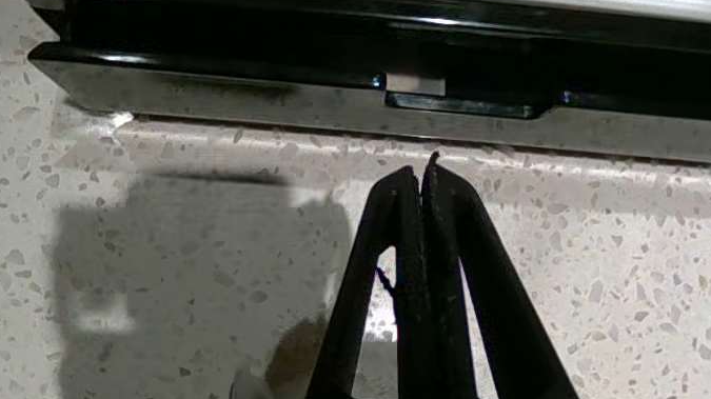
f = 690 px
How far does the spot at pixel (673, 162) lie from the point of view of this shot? It's about 9.0 in away.
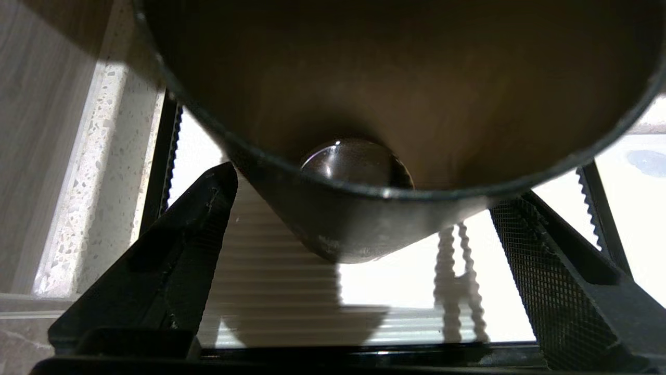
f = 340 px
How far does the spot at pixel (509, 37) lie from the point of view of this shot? It's about 3.1 in away.
